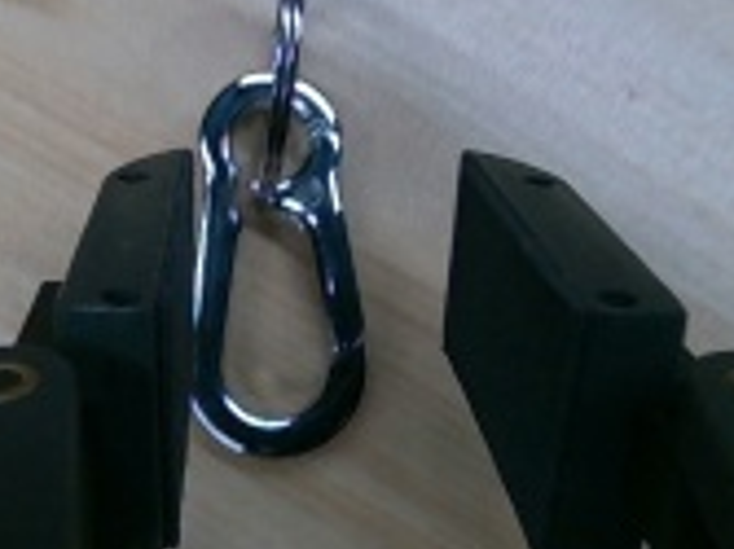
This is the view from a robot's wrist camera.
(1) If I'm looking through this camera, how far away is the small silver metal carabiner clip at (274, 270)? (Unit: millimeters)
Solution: The camera is separated from the small silver metal carabiner clip at (274, 270) by 126 millimeters.
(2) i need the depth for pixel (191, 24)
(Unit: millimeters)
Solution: Looking through the camera, pixel (191, 24) is about 127 millimeters away.
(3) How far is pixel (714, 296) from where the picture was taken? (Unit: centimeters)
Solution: Pixel (714, 296) sits 13 centimeters from the camera.
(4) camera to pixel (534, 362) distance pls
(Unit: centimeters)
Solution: Looking through the camera, pixel (534, 362) is about 8 centimeters away.
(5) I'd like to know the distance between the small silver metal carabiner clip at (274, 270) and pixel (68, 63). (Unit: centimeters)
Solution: The 3D distance between the small silver metal carabiner clip at (274, 270) and pixel (68, 63) comes to 4 centimeters.
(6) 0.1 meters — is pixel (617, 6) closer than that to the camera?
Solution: No
